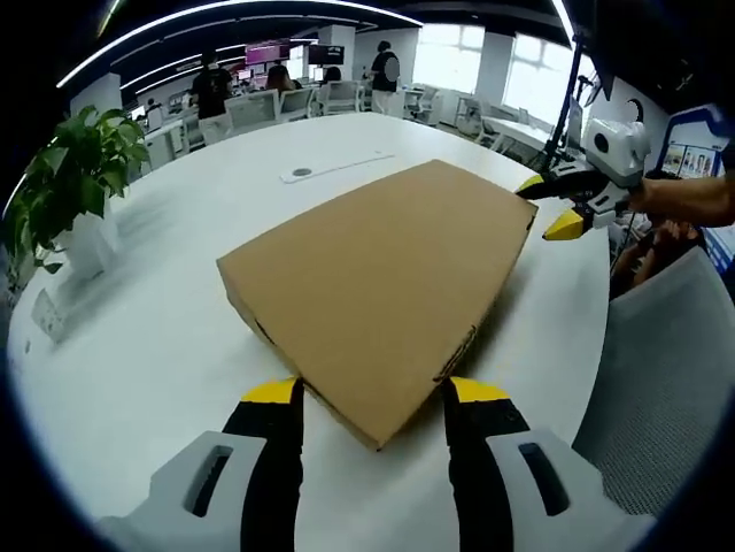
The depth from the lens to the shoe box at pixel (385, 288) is 134 millimetres.
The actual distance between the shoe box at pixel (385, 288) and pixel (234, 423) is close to 101 millimetres.
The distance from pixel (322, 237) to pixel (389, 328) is 78 millimetres.
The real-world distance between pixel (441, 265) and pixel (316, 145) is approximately 599 millimetres.
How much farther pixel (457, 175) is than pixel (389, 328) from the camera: 135 millimetres.
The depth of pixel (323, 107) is 2543 millimetres.
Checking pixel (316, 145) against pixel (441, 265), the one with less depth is pixel (441, 265).
